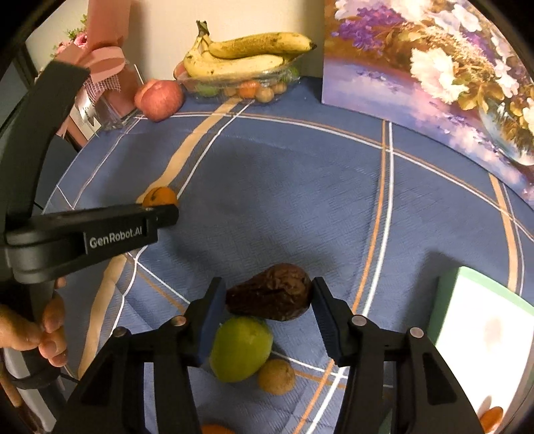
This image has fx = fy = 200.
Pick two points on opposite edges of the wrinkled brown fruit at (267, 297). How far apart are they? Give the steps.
Real size ~ 3.0 cm
Opposite edges: (265, 319), (272, 265)
Size in the image = sqrt((272 - 265)**2 + (319 - 265)**2) = 54 px
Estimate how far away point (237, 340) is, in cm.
10.5
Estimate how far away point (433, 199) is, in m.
0.151
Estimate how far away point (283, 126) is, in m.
0.218
